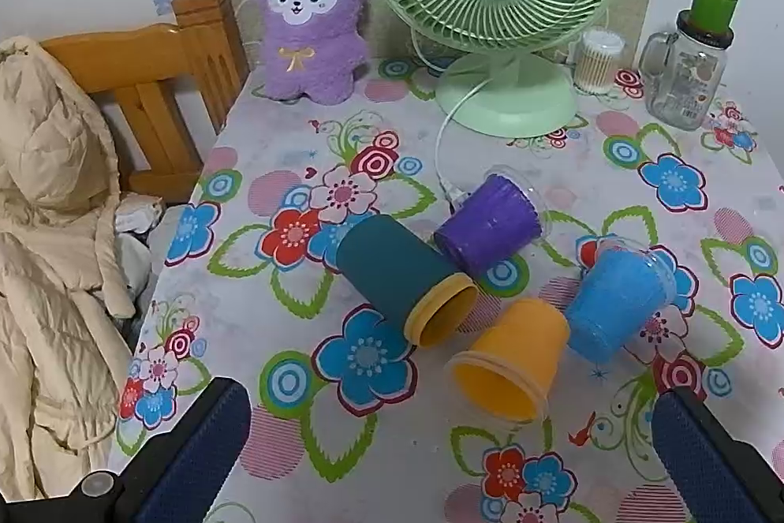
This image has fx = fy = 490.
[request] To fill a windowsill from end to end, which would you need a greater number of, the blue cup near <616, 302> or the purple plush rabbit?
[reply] the blue cup
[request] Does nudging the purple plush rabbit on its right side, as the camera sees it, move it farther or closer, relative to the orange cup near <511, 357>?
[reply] farther
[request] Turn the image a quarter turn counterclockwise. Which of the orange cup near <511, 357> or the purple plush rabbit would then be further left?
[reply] the purple plush rabbit
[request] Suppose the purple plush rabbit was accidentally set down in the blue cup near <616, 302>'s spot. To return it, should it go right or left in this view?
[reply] left
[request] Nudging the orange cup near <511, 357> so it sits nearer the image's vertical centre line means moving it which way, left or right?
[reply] left
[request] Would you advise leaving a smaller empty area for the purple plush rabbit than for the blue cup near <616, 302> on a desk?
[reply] no
